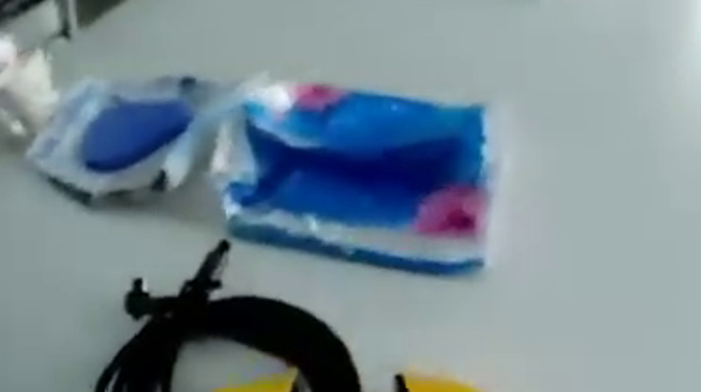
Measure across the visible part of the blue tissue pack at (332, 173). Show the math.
True span ≈ 13.9 cm
Edge pixels: (213, 158), (490, 193)
Apparent span = √((490 − 213)² + (193 − 158)²) = 279 px
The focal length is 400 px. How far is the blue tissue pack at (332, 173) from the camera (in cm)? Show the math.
Depth = focal length × true span / apparent span = 400 × 13.9 / 279 = 19.9 cm
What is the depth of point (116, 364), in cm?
14.5
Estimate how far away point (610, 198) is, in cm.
15.9
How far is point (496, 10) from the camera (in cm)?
30.3
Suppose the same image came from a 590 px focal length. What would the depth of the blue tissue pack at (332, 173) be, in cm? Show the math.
Depth = focal length × true span / apparent span = 590 × 13.9 / 279 = 29.4 cm
